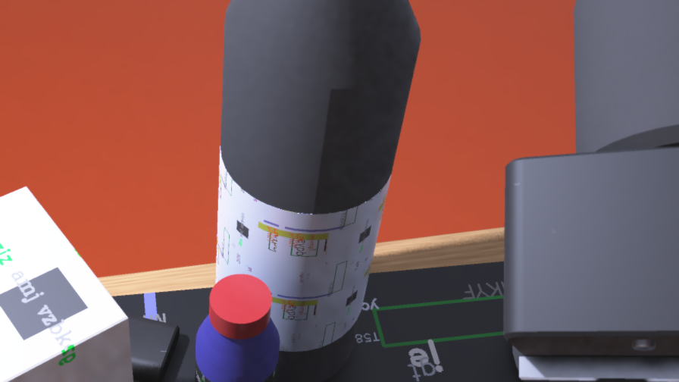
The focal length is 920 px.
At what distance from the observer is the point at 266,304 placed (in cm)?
44.6

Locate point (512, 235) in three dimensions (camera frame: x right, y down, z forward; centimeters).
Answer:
(4.0, 1.0, 21.5)

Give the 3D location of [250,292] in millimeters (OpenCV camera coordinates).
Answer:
(-43, 49, 450)

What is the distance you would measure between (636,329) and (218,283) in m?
0.283

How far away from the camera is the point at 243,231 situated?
46.3 centimetres

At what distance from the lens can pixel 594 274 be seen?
0.670 feet

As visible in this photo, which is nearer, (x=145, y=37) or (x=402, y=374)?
(x=402, y=374)

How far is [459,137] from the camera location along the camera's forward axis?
1.787m

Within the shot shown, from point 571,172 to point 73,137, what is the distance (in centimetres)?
154.8

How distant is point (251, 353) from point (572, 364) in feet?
0.836

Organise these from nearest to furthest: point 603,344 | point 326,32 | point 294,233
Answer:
point 603,344
point 326,32
point 294,233

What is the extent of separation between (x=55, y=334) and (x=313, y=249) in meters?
0.138

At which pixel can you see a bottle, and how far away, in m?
(238, 333), 0.442 m

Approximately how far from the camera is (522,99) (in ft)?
6.204

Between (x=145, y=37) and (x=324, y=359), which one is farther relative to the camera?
(x=145, y=37)

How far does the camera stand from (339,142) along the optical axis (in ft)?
1.334

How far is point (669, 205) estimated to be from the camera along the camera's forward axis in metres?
0.203

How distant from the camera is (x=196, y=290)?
1.941 ft
